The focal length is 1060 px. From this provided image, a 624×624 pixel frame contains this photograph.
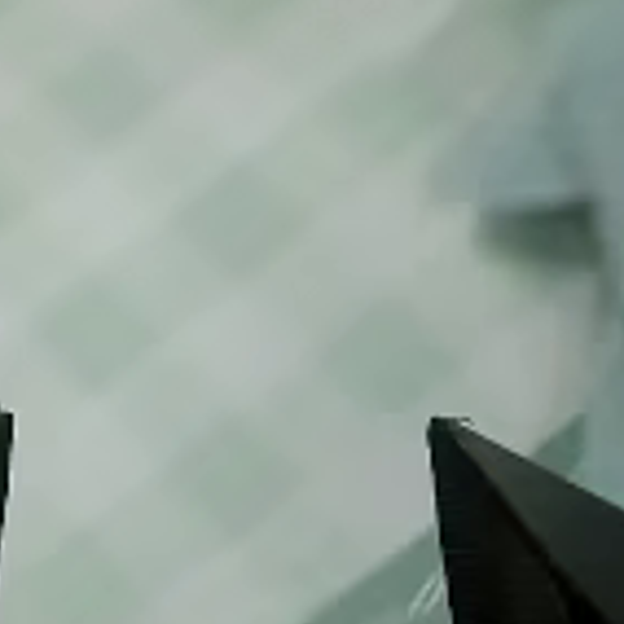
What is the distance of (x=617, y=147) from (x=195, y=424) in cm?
18.9

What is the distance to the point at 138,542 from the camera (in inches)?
15.16

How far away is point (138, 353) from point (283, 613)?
0.355 feet

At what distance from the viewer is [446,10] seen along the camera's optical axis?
1.369 ft

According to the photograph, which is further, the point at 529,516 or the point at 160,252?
the point at 160,252

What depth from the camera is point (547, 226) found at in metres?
0.399

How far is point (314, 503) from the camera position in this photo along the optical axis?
384 mm

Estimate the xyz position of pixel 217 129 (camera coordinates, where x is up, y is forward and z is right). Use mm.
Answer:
(71, 410, -37)

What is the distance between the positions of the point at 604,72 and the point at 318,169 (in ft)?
0.376

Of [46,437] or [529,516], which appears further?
[46,437]

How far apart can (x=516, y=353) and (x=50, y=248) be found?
0.592 feet

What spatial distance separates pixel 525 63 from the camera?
16.20 inches

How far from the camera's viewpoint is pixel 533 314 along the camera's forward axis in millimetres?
392

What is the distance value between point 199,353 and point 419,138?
0.385 feet

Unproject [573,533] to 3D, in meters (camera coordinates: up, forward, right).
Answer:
(-0.018, 0.089, 0.021)

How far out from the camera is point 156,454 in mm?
389

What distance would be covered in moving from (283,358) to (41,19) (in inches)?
6.74

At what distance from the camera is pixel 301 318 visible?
0.395 meters

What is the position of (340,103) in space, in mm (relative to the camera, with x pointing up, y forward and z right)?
(81, 410, 11)

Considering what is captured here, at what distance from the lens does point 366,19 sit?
0.416 m
